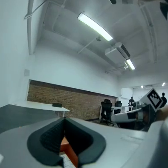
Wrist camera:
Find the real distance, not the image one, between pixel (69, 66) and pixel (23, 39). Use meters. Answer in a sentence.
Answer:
The distance of pixel (69, 66) from pixel (23, 39) is about 1.64 m.
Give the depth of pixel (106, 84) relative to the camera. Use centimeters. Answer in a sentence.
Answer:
From the viewpoint of this photo, pixel (106, 84) is 356 cm away.
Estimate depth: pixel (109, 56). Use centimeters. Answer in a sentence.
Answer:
Pixel (109, 56) sits 236 cm from the camera.
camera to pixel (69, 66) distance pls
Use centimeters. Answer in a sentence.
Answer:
From the viewpoint of this photo, pixel (69, 66) is 219 cm away.
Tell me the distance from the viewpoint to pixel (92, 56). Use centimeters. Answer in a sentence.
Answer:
Looking through the camera, pixel (92, 56) is about 283 cm away.
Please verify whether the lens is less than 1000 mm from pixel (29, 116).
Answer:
Yes.
